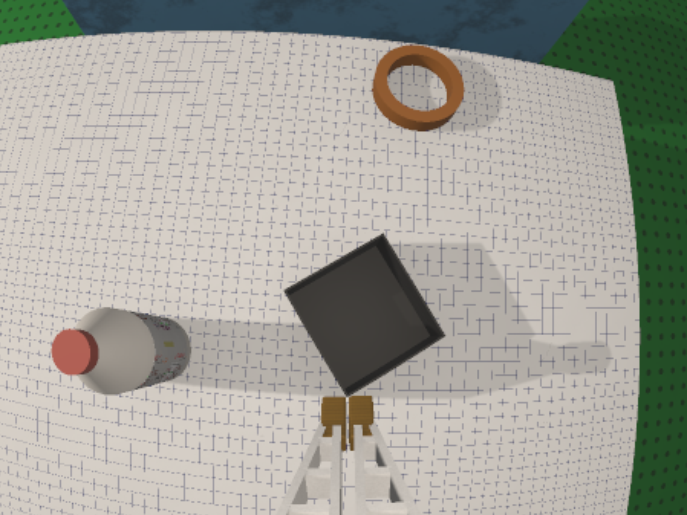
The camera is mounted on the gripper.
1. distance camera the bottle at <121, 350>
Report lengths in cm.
29.9 centimeters.
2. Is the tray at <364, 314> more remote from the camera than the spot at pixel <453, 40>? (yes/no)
No.
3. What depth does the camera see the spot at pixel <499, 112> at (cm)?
Its depth is about 52.4 centimeters.
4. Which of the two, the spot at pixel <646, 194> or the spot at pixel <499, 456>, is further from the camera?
The spot at pixel <646, 194> is the more distant one.
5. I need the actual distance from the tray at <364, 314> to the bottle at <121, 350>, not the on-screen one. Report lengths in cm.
Best guess: 24.5 centimeters.
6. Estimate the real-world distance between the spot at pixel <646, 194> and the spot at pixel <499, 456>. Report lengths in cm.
They're about 111.4 centimeters apart.
